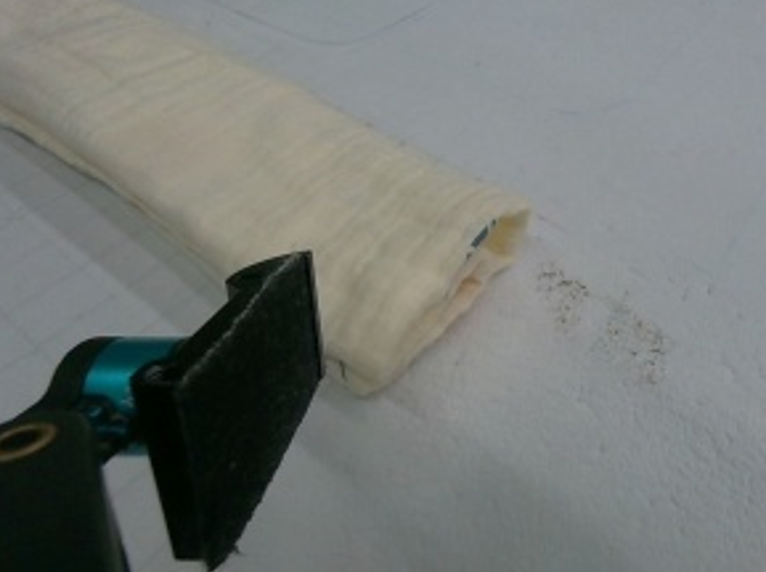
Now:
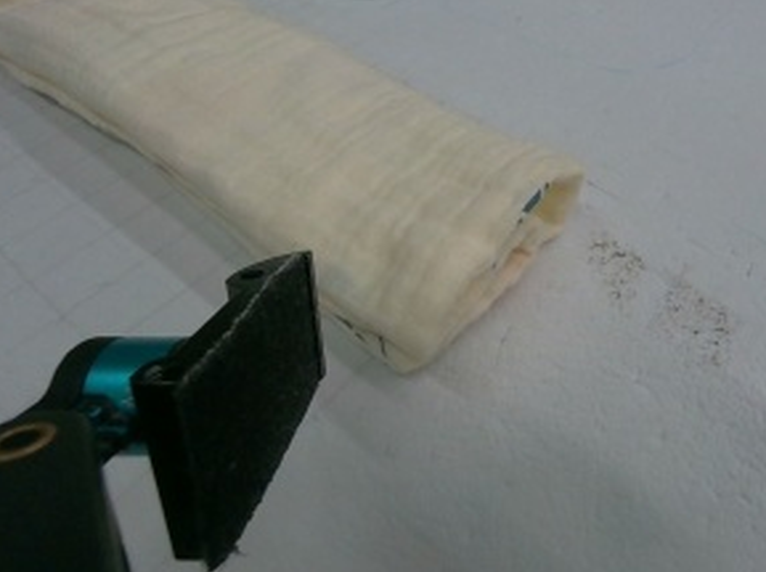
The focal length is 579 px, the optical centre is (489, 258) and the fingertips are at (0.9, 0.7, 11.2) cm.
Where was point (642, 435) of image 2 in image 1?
[583, 448]
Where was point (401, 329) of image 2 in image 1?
[359, 355]
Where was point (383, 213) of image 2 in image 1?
[345, 250]
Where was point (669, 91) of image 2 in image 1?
[615, 131]
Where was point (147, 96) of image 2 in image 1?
[129, 139]
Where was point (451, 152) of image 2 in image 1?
[409, 193]
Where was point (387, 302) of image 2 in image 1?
[346, 330]
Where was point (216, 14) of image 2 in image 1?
[196, 61]
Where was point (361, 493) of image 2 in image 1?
[321, 508]
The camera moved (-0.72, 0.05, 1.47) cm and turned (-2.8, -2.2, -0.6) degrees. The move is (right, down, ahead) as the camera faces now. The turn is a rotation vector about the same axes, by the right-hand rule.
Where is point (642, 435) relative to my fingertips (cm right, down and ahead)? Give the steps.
Same point in image 1: (583, 448)
Lens distortion: small
Without the rotation = (583, 448) rotated by (2.8, 2.2, 0.6) degrees = (603, 419)
Shift in x = 603 − 642 = -39 px
Pixels from centre = 603 − 489 = 114 px
Depth = (focal length × move right − pixels from centre × move ahead) / shift = (579 × (-0.72) − 114 × 1.47) / (-39) = (-416.88 − 167.58) / (-39) = -584.46 / (-39) = 15.0 cm
Right of the camera = (x − centre x) × depth / focal length = (642 − 489) × 15.0 / 579 = 4.0 cm
Down from the camera = (y − centre y) × depth / focal length = (435 − 258) × 15.0 / 579 = 4.6 cm
Offset = (right, down, depth) − fingertips = (4.0, 4.6, 15.0) − (0.9, 0.7, 11.2) = (3.1, 3.9, 3.8) cm
Between the fingers? no
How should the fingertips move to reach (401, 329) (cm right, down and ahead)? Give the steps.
Same point in image 1: (359, 355)
Lens distortion: small
Without the rotation = (359, 355) rotated by (2.8, 2.2, 0.6) degrees = (382, 324)
Shift in x = 382 − 401 = -19 px
Pixels from centre = 382 − 489 = -107 px
Depth = (focal length × move right − pixels from centre × move ahead) / shift = (579 × (-0.72) − (-107) × 1.47) / (-19) = (-416.88 − (-157.29)) / (-19) = -259.59 / (-19) = 13.7 cm
Right of the camera = (x − centre x) × depth / focal length = (401 − 489) × 13.7 / 579 = -2.1 cm
Down from the camera = (y − centre y) × depth / focal length = (329 − 258) × 13.7 / 579 = 1.7 cm
Offset = (right, down, depth) − fingertips = (-2.1, 1.7, 13.7) − (0.9, 0.7, 11.2) = (-3.0, 1.0, 2.5) cm
Between the fingers? no
